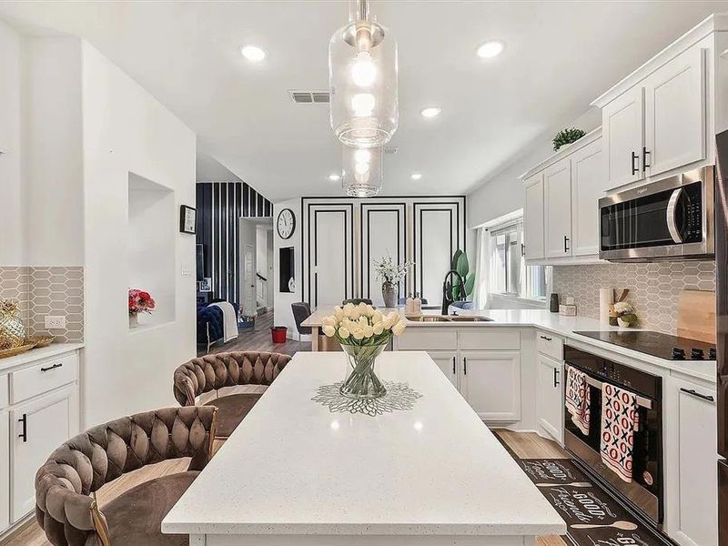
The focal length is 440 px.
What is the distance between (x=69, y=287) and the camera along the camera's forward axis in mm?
2614

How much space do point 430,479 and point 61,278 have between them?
2597mm

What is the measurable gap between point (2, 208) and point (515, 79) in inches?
131

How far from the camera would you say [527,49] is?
266 centimetres

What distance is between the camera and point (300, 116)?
379 centimetres

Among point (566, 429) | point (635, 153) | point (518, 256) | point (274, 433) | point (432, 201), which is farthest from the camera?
point (432, 201)

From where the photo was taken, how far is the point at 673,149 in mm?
2168

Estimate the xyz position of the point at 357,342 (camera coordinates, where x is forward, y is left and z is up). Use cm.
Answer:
(151, 2, -24)

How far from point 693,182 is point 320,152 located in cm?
370

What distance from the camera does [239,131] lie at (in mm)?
4203

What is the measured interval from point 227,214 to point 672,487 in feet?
28.6

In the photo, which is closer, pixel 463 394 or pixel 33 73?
pixel 33 73

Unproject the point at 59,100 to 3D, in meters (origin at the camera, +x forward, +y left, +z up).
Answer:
(2.61, 1.83, 1.03)

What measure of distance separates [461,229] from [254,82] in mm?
5564

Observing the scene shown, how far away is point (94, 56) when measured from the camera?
270 cm

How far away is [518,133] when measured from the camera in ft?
14.2

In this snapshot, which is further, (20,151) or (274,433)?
(20,151)

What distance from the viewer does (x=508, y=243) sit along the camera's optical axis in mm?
6385

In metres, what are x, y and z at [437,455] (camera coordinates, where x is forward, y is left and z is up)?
(1.09, -0.18, -0.45)

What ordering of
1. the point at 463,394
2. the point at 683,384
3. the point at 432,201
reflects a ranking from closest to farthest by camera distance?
the point at 683,384
the point at 463,394
the point at 432,201

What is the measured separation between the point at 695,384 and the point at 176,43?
3.13 meters

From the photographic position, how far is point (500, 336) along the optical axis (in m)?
3.51

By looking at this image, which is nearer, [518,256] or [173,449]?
[173,449]
